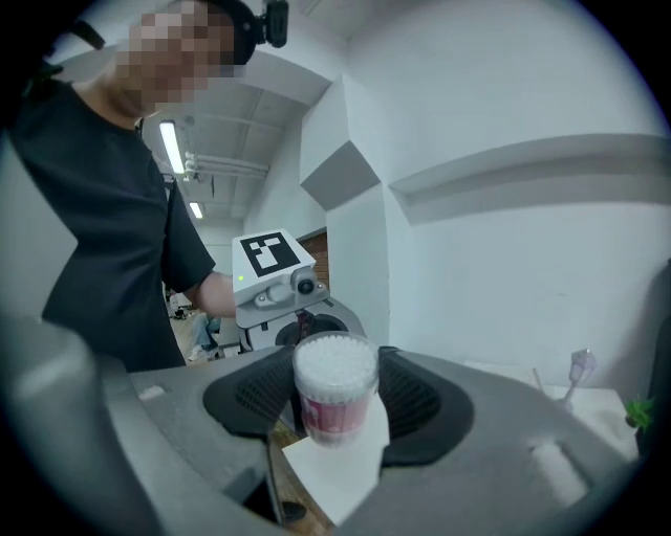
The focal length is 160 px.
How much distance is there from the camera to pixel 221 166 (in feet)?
6.465

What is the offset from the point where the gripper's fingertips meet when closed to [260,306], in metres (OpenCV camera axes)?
(-0.070, -0.014, 0.042)

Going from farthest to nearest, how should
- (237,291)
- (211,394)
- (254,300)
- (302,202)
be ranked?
1. (302,202)
2. (254,300)
3. (237,291)
4. (211,394)

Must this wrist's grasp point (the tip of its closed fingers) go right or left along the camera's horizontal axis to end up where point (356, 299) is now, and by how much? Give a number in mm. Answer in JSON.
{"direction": "right", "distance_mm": 100}

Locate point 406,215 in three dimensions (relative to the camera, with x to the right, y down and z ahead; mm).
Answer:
(314, -240, 662)

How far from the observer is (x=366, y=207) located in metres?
0.649

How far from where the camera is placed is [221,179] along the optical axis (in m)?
2.569

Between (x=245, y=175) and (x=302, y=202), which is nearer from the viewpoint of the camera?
(x=302, y=202)

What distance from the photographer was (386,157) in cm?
55.7

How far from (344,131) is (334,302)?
657mm

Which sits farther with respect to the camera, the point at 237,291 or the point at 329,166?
the point at 329,166

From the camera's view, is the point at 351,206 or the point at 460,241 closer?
the point at 460,241

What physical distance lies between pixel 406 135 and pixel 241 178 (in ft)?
10.807

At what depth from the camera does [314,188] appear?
784mm

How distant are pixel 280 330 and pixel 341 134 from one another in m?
0.704

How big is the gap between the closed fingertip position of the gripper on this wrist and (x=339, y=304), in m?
0.078

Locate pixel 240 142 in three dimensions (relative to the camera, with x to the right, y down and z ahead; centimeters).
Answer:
(-146.6, -190.9, 180.8)

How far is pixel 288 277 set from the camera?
0.163 metres

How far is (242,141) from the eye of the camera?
5.914ft

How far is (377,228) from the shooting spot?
60.7 centimetres

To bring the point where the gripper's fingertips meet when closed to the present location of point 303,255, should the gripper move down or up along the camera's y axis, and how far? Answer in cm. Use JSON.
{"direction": "up", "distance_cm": 6.7}

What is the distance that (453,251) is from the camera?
0.537m

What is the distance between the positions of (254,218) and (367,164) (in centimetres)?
317.6

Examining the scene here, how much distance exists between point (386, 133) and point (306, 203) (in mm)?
819

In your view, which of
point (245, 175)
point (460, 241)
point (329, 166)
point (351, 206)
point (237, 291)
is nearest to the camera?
point (237, 291)

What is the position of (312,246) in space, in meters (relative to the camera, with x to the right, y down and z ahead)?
(-0.216, -0.193, 1.407)

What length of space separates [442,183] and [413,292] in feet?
1.600
